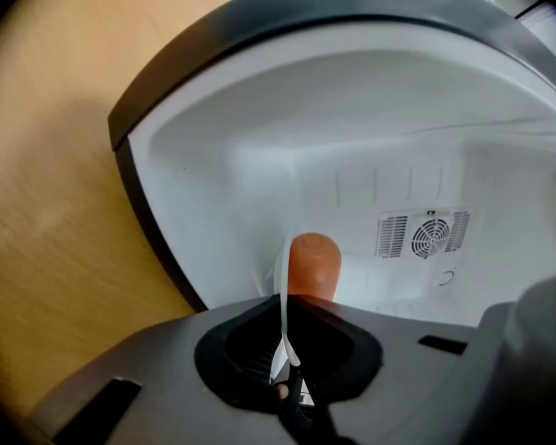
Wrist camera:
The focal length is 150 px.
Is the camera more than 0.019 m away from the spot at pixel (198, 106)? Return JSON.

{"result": true}

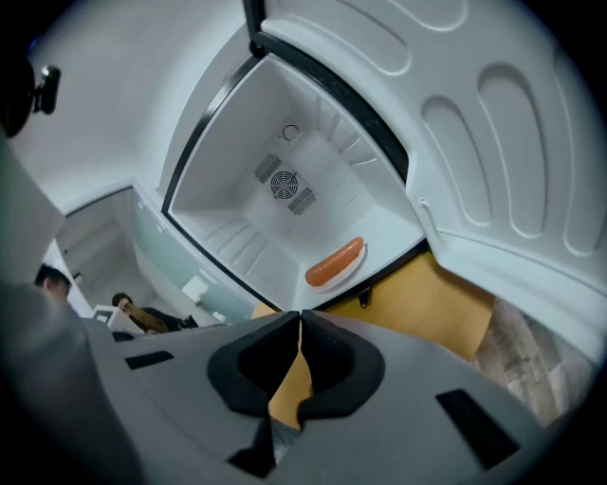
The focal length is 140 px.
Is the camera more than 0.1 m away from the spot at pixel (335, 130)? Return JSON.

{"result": true}

